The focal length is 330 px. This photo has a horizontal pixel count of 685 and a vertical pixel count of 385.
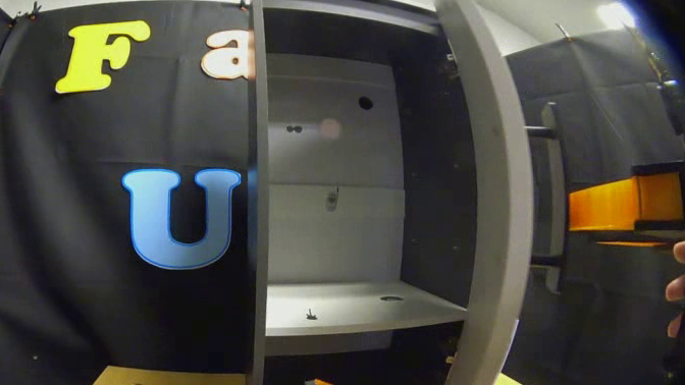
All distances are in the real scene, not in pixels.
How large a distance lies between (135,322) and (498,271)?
32.80 inches

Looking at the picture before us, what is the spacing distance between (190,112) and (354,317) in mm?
722

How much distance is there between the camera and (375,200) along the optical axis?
73.8cm

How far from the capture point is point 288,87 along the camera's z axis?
2.309ft

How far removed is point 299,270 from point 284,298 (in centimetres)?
12.8

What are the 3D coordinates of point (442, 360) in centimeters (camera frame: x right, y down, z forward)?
(21.0, 32.0, 50.4)

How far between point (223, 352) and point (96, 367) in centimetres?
38.1

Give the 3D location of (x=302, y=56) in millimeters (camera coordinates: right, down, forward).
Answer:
(-68, -367, 717)

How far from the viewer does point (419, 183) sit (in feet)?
2.29

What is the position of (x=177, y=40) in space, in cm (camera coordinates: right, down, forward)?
(-45.7, -57.3, 83.8)

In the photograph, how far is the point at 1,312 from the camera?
0.46m

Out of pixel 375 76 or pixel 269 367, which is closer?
pixel 269 367

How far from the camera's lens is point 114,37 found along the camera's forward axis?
0.76 m

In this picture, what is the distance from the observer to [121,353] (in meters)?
0.62

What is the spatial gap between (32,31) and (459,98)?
4.298 feet

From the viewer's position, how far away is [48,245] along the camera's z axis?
0.57 m

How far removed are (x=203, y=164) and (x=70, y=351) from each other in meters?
0.72

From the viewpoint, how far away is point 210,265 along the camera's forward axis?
0.76m

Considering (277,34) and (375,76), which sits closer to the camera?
(277,34)

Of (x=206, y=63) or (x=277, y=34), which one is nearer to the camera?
(x=277, y=34)

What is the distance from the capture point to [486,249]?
474 millimetres
